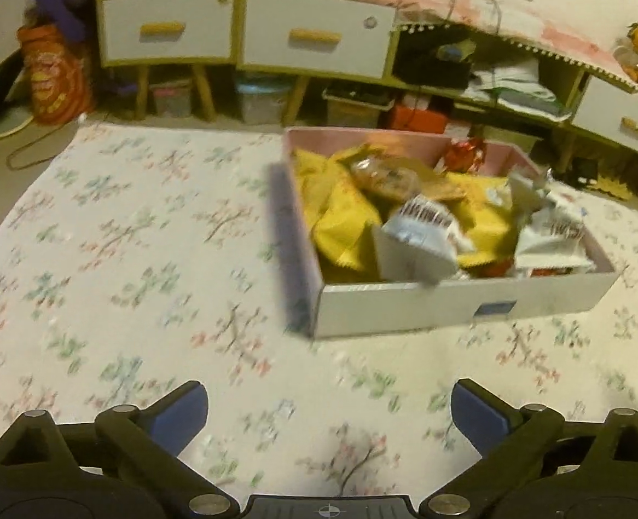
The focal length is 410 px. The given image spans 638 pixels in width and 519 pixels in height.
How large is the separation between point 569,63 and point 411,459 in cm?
117.6

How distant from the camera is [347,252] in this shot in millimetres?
271

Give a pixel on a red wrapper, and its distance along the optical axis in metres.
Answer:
(464,155), 0.371 metres

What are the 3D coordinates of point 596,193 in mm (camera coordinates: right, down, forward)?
(945, -243, 1158)

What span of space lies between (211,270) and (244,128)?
3.023ft

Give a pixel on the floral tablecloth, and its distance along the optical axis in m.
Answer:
(122, 259), 0.292 m

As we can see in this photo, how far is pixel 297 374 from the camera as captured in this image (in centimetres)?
24.1

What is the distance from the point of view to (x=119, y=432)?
0.08m

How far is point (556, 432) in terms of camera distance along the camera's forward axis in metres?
0.07

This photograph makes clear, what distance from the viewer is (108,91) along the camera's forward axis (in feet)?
3.60

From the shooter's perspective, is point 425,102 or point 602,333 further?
point 425,102

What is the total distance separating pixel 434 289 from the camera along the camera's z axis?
0.24 metres

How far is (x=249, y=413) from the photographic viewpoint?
8.64 inches

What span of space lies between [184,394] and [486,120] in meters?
1.17

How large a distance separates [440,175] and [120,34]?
1005 millimetres

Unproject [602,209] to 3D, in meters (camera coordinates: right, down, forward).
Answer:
(0.370, -0.072, 0.441)

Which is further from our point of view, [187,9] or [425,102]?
[425,102]

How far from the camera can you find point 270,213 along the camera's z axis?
0.35 meters

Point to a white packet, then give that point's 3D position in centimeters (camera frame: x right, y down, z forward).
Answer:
(421, 237), at (6.0, -1.3, 23.8)

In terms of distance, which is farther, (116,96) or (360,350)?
(116,96)
